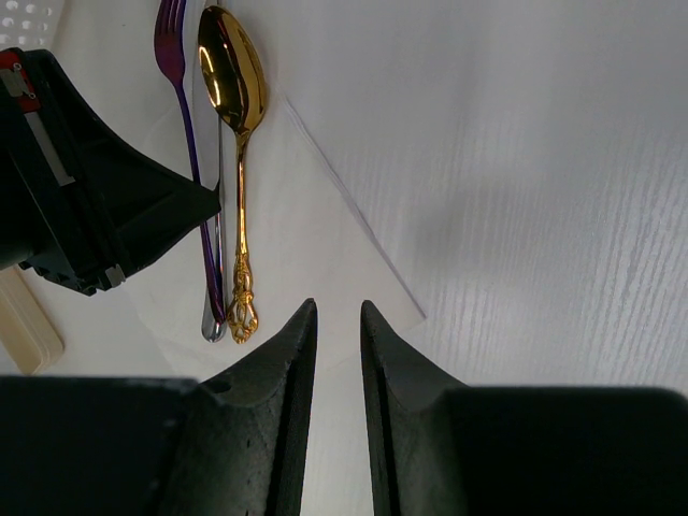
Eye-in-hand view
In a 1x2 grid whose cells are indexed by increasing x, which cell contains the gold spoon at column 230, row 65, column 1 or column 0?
column 0

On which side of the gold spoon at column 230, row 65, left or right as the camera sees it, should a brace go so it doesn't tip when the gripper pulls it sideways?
right

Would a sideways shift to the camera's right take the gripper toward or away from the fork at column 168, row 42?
away from

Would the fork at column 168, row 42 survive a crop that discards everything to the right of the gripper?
yes

